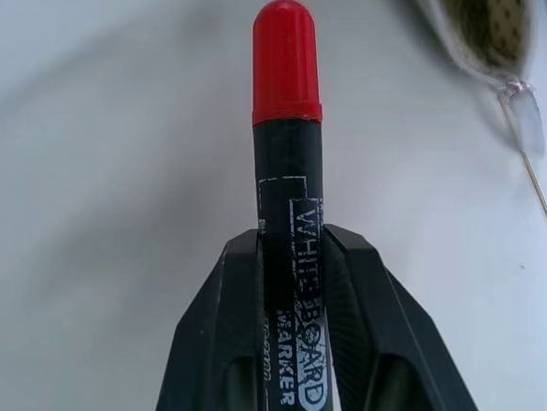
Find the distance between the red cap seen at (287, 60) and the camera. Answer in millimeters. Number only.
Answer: 87
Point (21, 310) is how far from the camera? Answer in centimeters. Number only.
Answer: 9.9
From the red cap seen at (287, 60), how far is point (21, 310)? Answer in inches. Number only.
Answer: 3.7
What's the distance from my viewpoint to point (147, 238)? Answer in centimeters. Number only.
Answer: 11.3
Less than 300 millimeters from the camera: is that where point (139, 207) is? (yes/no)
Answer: Yes.
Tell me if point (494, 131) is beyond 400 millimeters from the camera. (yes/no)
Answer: No.
